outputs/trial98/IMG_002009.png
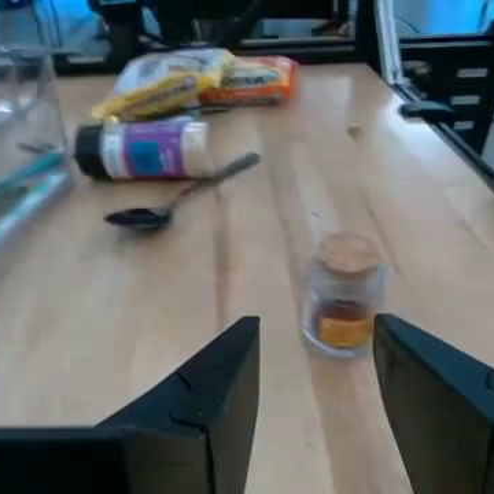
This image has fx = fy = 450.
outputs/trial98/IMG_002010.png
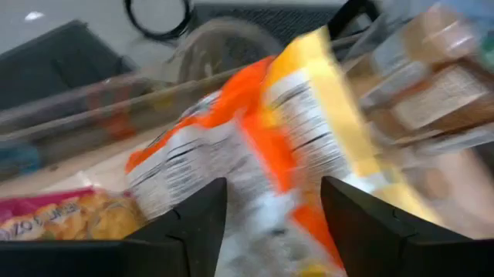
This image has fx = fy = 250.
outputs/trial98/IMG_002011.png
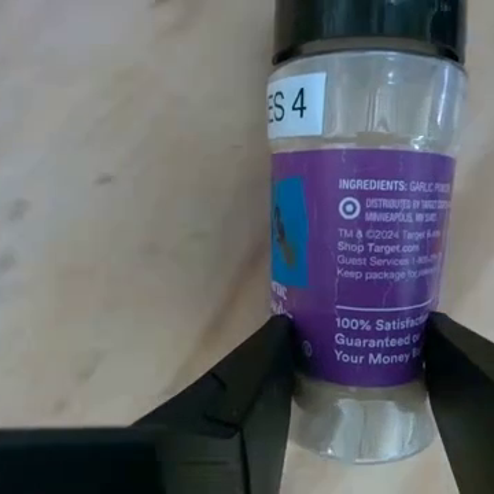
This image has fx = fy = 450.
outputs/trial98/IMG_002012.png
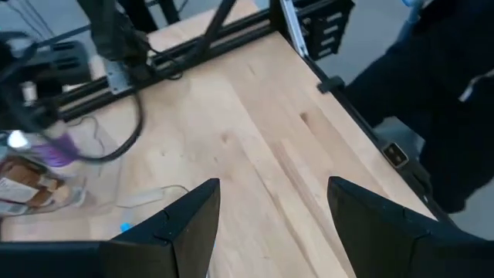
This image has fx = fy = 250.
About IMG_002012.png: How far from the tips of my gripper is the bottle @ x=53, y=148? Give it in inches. 16.4
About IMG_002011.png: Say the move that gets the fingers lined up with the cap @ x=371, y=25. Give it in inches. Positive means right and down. [0.0, -2.6]
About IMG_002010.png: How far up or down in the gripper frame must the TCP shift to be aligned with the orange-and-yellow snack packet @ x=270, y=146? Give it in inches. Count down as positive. -0.7
